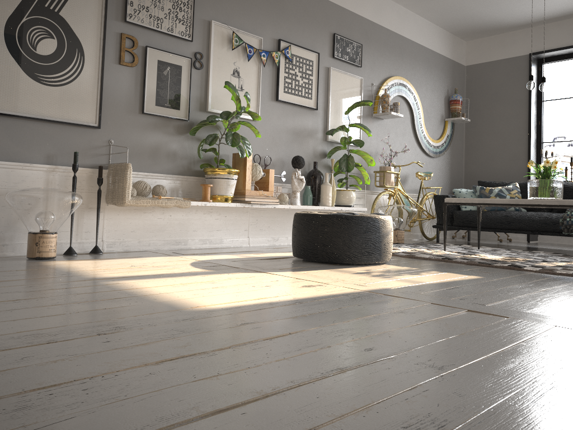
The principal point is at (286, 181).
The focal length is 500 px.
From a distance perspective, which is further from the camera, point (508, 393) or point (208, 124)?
point (208, 124)

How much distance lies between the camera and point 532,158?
22.4 ft

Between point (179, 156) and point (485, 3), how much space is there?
14.7 feet

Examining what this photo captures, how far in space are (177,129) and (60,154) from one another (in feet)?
3.12

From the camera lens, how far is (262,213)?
4.66 metres

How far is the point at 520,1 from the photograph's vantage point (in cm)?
610

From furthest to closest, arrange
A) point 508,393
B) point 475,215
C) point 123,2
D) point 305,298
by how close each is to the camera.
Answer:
point 475,215
point 123,2
point 305,298
point 508,393

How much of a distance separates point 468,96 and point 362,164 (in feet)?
9.19

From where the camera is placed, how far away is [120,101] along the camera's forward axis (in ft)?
12.1

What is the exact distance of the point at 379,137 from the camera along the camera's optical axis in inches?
236

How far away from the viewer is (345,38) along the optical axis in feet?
18.1

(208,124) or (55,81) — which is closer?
(55,81)

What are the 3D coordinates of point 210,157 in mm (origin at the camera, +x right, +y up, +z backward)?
(-657, 207, -4257)

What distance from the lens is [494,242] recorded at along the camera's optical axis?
659 cm

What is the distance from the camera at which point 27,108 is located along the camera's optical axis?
3.23 metres

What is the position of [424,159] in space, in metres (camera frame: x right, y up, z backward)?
(1.88, 0.29, -6.74)

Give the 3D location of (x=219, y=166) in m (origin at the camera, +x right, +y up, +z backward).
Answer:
(-0.58, 0.13, -4.33)

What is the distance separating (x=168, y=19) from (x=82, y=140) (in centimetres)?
122

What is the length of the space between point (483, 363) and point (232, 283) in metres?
1.35

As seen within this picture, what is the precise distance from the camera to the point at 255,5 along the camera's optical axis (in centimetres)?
463

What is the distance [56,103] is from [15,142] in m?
0.37

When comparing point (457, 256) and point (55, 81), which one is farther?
point (457, 256)

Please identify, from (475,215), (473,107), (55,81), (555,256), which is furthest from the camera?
(473,107)
